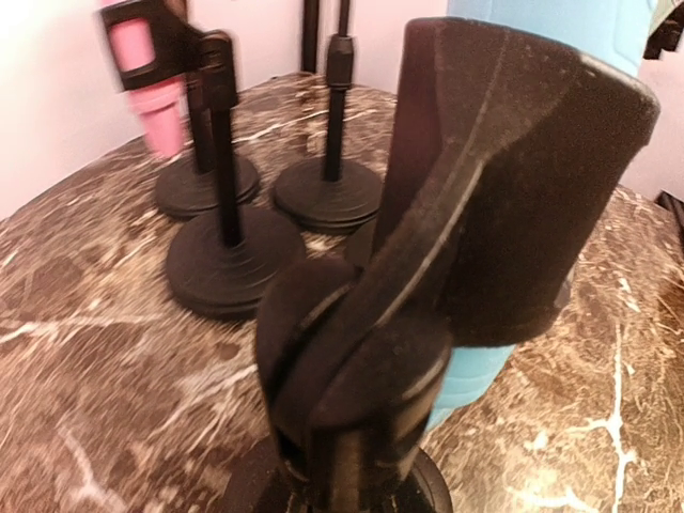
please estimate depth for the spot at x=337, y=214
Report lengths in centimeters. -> 30.1
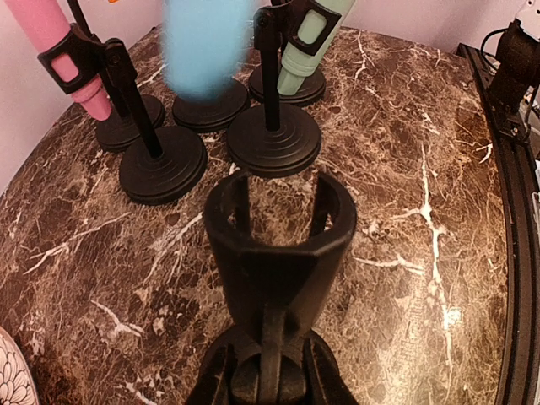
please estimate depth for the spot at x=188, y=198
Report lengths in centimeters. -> 30.7
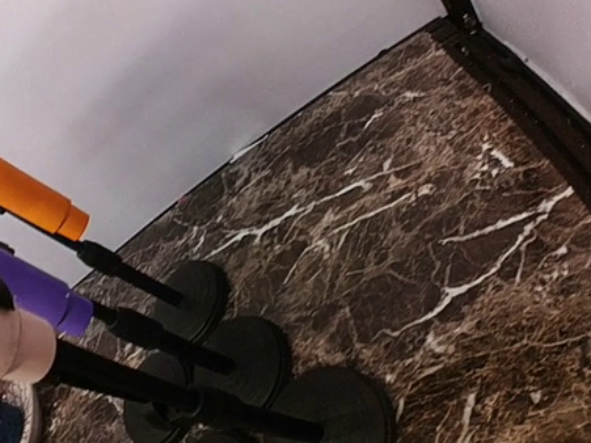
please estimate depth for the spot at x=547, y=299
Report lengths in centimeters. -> 27.7
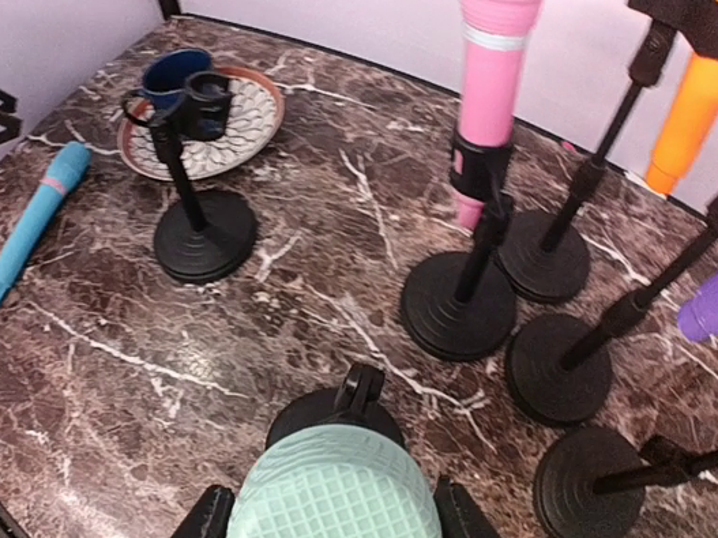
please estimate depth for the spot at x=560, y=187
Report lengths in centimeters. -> 51.8
